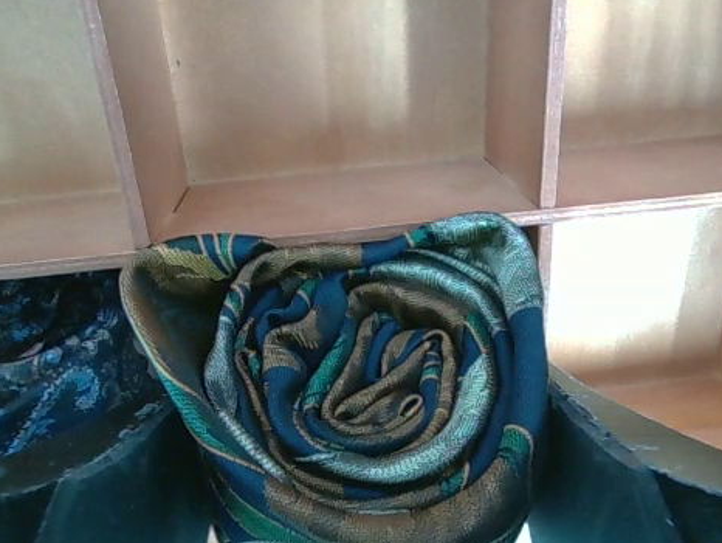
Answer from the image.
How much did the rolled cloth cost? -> Can't tell from the photo.
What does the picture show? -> A rolled-up patterned cloth in blue, green and brown is held by a gripper in front of wooden compartments, with another dark blue patterned cloth at the left.
Let me know the depth of point column 487, row 509. [metres] Tell me briefly. -> About 0.092 m from the camera.
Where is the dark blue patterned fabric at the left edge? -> It is in a wooden compartment, to the left of the rolled cloth.
Which one's nearer, the wooden tray at column 555, row 62 or point column 248, row 8? Tell me briefly. -> The wooden tray at column 555, row 62, it seems.
